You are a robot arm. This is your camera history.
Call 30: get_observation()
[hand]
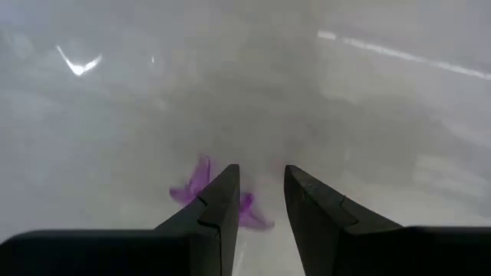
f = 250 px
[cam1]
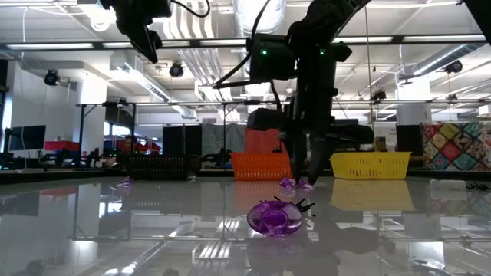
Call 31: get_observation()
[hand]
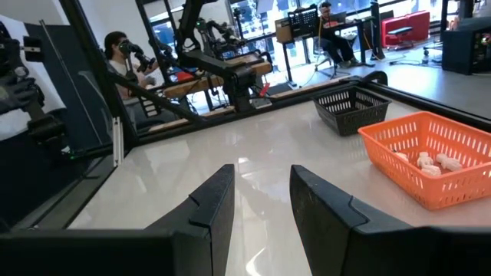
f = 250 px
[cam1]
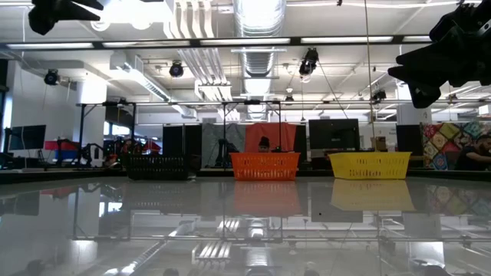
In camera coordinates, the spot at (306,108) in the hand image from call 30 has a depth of 10.3 cm.
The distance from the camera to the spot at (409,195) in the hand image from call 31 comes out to 31.2 cm.
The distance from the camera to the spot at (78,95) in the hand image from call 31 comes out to 322.0 cm.
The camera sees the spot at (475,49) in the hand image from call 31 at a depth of 298.5 cm.
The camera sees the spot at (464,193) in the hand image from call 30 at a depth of 10.5 cm.
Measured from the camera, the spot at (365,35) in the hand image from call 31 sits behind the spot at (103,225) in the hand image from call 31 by 327.2 cm.
